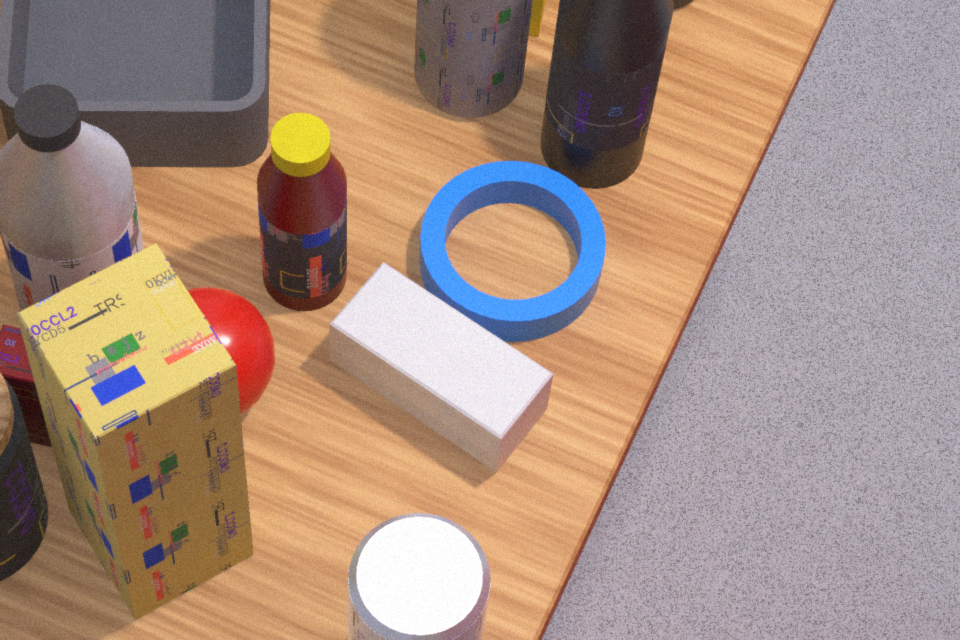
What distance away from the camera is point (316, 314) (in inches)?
49.06

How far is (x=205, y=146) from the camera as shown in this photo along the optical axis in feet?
4.16

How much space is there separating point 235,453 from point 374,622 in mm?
104

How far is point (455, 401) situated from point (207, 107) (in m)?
0.22

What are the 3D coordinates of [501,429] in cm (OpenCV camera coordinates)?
(1.1, 5.7, 117.0)

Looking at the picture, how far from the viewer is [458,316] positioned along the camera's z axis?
120.0 cm

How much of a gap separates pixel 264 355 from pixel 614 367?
0.644 ft

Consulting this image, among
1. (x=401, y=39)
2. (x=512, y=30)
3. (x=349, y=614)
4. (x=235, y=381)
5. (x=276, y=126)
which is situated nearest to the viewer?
(x=235, y=381)

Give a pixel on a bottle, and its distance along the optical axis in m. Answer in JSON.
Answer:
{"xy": [63, 197], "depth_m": 1.087}

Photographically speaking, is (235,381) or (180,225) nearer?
(235,381)

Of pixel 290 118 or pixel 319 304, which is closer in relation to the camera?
pixel 290 118

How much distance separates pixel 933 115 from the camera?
2328 mm

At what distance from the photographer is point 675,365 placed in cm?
217.4

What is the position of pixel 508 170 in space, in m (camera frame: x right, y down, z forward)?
(0.016, -0.084, 1.269)

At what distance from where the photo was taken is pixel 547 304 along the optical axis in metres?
1.23

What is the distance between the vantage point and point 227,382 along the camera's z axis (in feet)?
3.27

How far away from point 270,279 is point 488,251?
0.414 ft

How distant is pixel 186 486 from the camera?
1059 millimetres
